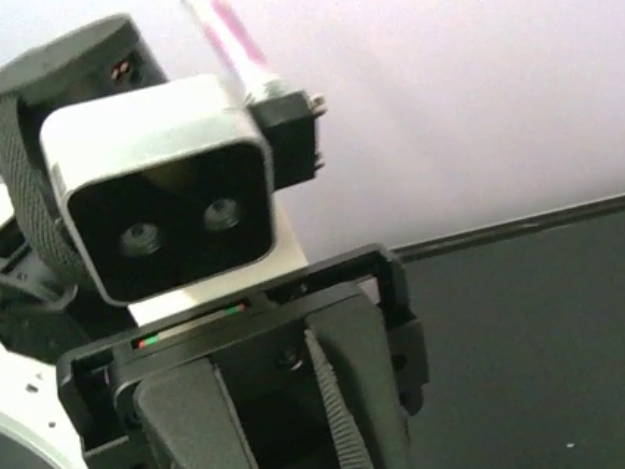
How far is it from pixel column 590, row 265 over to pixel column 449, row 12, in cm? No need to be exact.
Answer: 34 centimetres
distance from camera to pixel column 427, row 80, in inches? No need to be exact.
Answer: 27 inches
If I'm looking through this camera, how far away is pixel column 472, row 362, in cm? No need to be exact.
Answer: 64 centimetres
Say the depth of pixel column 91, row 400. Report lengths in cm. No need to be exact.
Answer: 18 centimetres
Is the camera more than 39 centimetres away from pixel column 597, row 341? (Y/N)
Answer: Y
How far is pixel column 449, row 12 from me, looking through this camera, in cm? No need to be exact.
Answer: 64 centimetres
